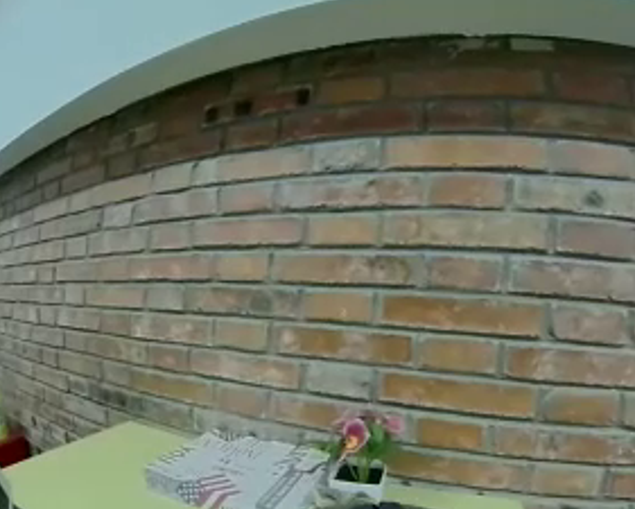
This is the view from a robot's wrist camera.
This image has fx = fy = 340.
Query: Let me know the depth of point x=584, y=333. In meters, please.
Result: Estimated at 0.362 m.
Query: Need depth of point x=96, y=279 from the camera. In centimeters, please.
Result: Depth: 77.3 cm.
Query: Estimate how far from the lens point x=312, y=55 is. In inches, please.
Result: I'd say 23.3 in.
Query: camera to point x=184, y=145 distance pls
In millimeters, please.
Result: 689 mm or so.
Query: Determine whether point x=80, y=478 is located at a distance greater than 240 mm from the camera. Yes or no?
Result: Yes
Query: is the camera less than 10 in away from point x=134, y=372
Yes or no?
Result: No
